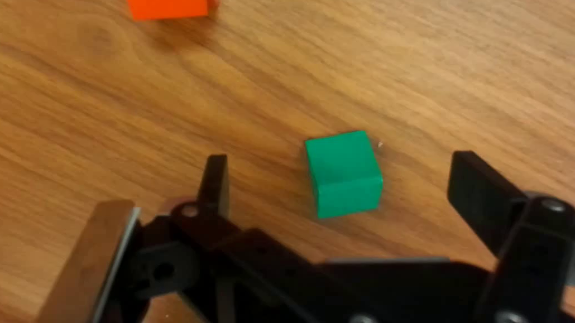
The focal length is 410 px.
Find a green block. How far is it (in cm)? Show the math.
Pixel: (344, 174)
Edge pixels: (338, 134), (352, 213)
Size in the image = sqrt((352 - 338)**2 + (213 - 134)**2) = 80 px
True size ~ 3.6 cm
Distance = focal length * true size / size in the image = 410 * 3.6 / 80 = 18.4 cm
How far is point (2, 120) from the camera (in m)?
0.186
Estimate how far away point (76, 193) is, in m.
0.190
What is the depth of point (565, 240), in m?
0.095
